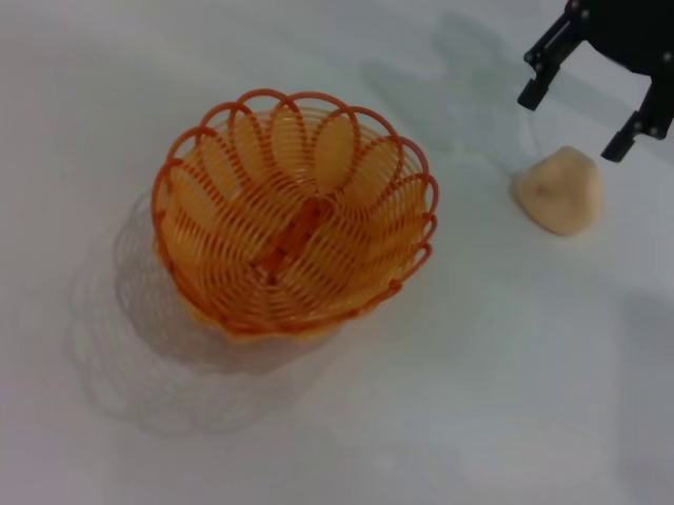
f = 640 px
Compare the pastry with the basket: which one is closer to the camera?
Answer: basket
